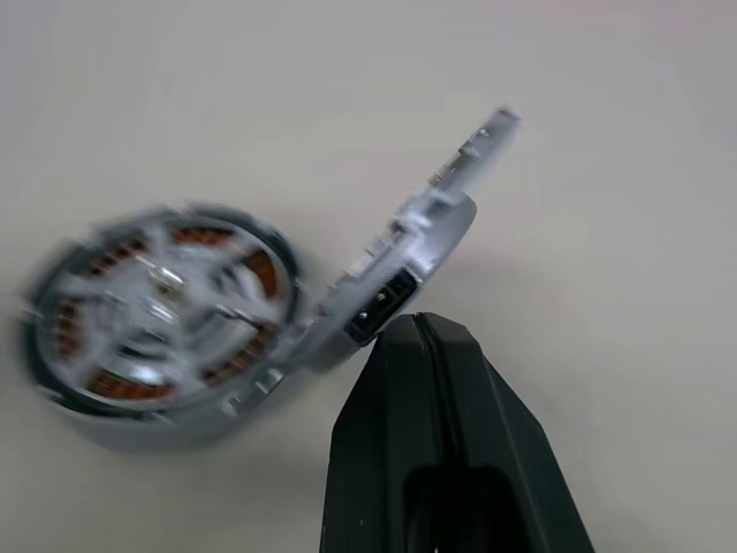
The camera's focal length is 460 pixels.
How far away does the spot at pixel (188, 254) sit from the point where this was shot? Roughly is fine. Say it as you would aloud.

sixteen centimetres

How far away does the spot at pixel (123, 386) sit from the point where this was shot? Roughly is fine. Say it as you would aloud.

fourteen centimetres

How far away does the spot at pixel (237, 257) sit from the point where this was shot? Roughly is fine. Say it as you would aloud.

sixteen centimetres

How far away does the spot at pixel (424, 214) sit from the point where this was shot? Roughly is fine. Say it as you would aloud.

ten centimetres

